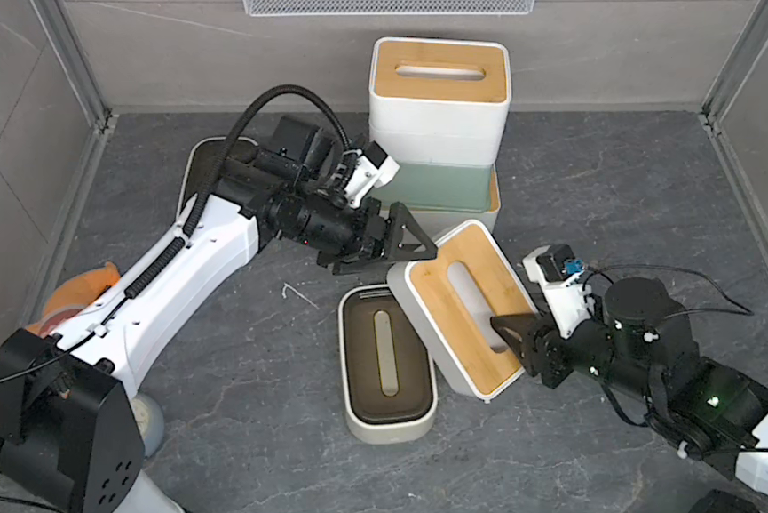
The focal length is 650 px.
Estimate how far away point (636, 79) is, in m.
1.21
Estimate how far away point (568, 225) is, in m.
1.07
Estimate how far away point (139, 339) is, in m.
0.47
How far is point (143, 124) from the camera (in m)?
1.22
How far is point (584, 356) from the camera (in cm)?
66.8
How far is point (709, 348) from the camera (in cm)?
93.6
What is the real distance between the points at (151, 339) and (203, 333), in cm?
49.9
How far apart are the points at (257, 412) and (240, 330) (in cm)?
12.6
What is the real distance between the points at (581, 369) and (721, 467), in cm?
15.2
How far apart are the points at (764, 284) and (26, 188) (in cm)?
114.7
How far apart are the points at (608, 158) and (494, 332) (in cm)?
52.8
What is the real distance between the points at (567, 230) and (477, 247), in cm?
35.1
